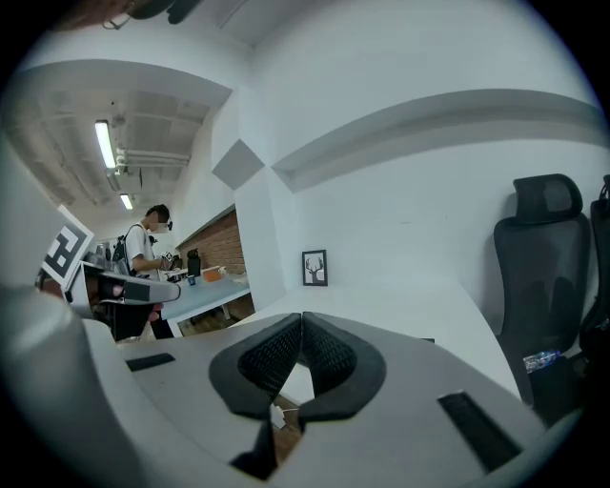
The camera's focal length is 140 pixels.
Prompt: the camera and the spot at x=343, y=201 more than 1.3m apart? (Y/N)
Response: N

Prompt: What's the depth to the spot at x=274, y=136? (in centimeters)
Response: 69.7cm

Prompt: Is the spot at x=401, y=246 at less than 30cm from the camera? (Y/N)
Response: N

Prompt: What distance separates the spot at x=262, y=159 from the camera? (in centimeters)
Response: 72.0cm

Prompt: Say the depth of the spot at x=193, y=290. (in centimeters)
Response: 106.0cm

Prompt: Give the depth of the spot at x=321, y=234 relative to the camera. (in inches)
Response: 31.5in

